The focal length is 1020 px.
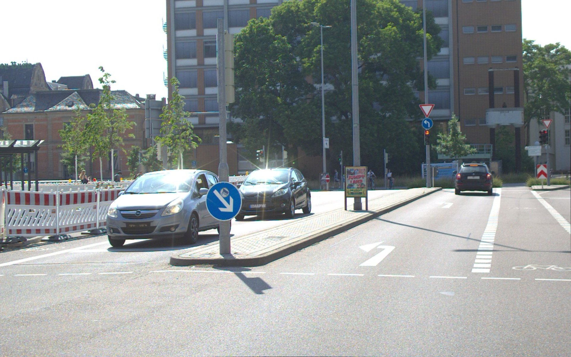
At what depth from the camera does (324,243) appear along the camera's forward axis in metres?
19.0

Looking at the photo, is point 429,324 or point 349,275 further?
point 349,275

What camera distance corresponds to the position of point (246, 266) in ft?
49.2

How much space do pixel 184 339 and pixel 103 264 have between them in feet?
24.3

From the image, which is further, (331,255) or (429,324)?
(331,255)

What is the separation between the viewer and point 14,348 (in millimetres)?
8512

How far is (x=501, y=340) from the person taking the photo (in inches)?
350

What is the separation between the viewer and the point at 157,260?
54.4 ft

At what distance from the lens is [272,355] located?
821 cm

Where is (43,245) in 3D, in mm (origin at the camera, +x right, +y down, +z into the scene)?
(-5070, 1480, 21539)

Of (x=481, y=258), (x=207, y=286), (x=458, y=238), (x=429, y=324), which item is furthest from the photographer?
(x=458, y=238)

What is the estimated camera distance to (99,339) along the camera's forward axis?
8930 millimetres

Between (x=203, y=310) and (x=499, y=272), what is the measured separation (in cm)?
541

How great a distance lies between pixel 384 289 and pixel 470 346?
3755 mm

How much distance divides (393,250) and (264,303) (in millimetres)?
6767

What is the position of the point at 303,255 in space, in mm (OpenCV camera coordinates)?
(325, 1293, 16548)

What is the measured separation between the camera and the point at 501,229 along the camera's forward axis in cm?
2327

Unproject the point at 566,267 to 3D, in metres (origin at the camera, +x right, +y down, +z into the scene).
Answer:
(4.16, 1.35, 14.96)

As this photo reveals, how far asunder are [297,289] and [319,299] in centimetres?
93

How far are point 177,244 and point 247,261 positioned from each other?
477cm

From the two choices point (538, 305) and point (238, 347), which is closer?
point (238, 347)

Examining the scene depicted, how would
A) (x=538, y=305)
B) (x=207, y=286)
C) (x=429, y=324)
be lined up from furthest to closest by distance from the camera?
(x=207, y=286)
(x=538, y=305)
(x=429, y=324)

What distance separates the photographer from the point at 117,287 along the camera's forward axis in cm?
1276
